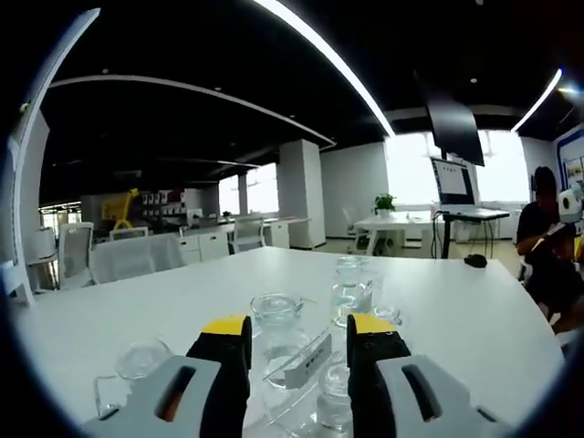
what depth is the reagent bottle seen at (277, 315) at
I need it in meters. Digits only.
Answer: 0.120
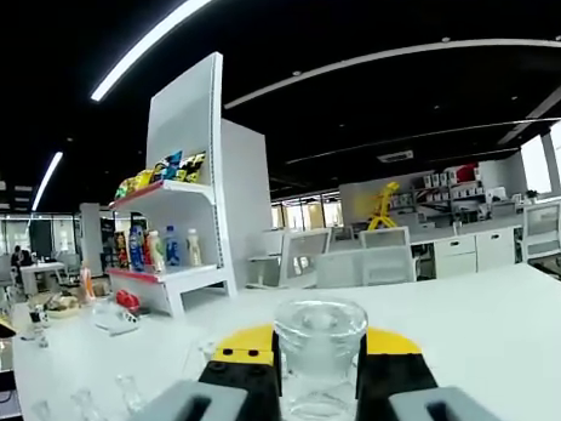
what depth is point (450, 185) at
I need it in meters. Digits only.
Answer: 4.373
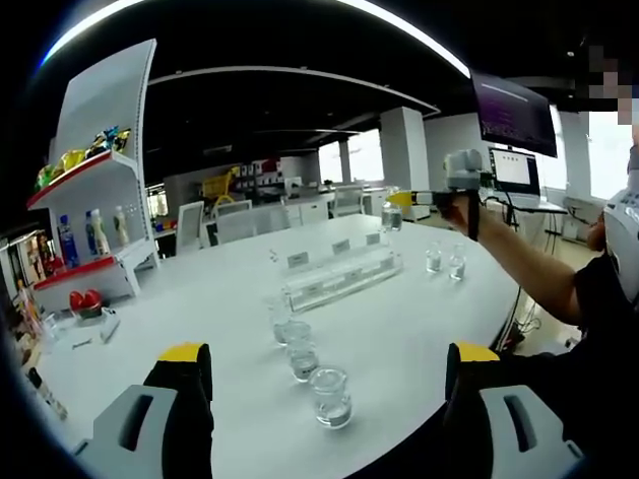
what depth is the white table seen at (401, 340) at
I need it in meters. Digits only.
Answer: 0.326
